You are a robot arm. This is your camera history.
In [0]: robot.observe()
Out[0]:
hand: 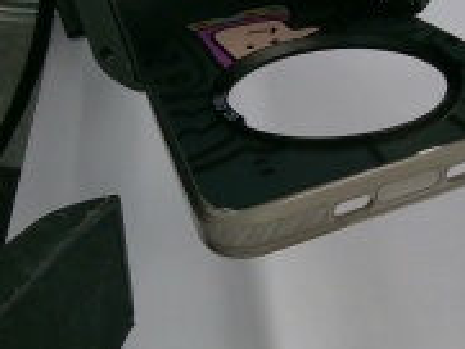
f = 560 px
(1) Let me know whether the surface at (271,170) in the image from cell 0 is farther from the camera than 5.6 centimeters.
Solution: yes
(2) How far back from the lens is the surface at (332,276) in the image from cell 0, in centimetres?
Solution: about 25.3 centimeters
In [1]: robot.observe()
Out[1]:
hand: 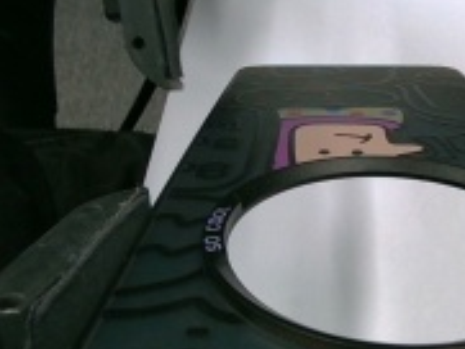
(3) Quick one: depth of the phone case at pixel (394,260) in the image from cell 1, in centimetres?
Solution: about 23.0 centimeters
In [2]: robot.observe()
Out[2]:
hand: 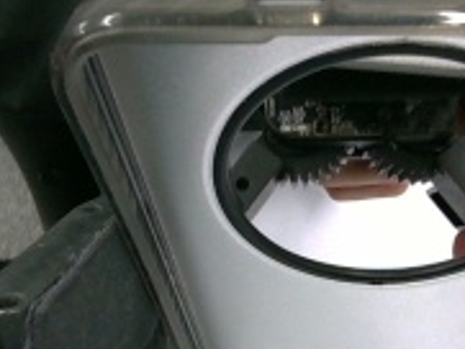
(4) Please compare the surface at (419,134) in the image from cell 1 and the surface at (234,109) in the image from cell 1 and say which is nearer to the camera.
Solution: the surface at (419,134) in the image from cell 1
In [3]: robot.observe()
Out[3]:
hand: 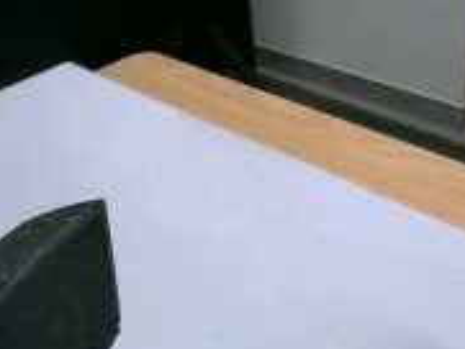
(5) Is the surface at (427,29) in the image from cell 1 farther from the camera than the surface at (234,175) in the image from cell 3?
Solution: no
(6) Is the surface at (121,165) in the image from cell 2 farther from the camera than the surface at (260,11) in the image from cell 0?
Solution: no
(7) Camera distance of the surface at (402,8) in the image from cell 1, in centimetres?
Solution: about 33.6 centimeters
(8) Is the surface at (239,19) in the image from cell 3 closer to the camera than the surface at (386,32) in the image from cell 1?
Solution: no
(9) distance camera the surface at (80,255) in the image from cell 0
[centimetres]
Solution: about 7.9 centimeters
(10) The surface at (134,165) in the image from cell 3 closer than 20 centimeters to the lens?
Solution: no
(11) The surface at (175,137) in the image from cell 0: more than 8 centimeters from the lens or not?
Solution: yes
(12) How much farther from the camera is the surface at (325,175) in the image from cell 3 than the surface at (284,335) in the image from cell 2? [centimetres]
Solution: 33.3 centimeters
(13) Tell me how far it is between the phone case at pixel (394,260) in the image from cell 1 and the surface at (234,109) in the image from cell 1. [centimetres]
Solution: about 12.3 centimeters
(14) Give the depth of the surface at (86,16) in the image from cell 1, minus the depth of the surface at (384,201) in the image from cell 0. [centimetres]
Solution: 121.0 centimeters
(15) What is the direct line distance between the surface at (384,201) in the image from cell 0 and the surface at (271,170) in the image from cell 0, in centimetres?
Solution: about 2.2 centimeters
